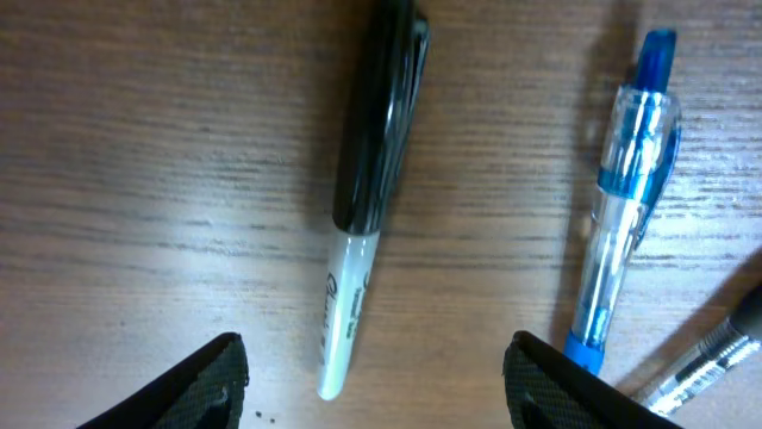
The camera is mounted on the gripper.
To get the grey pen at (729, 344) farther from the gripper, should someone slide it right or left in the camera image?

Right.

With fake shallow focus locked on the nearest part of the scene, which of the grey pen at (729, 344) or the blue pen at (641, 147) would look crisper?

The blue pen.

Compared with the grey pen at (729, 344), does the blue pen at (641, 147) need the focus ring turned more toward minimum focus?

Yes.

